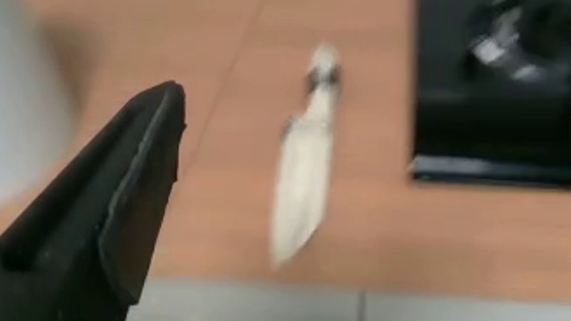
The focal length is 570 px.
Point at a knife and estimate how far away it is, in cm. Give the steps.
Position in the image: (306, 143)
Edge pixels: (281, 152), (330, 158)
Apparent span = √((330 - 281)² + (158 - 152)²) = 49 px
Real span ≈ 3.9 cm
Depth = focal length · real span / apparent span = 570 · 3.9 / 49 = 45.4 cm
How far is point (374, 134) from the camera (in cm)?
48.4
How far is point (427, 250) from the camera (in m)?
0.401
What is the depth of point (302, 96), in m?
0.524
